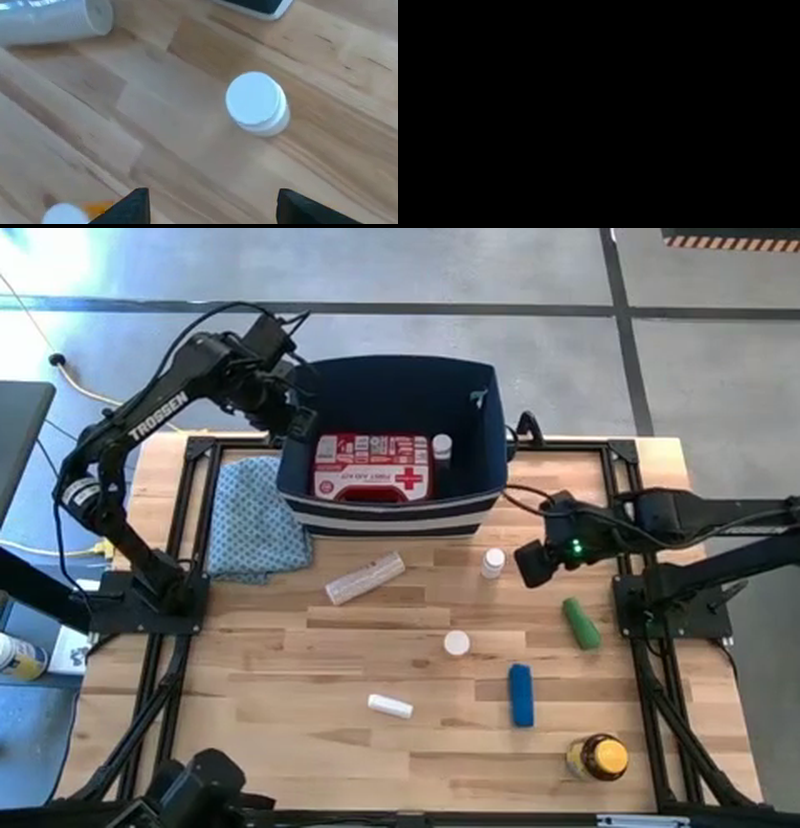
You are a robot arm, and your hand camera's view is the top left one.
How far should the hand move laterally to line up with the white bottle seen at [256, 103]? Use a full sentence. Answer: Measured sideways from the fingers, the position of the white bottle seen at [256, 103] is 3.4 centimeters right.
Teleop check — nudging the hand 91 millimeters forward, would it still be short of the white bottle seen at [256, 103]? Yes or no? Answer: yes
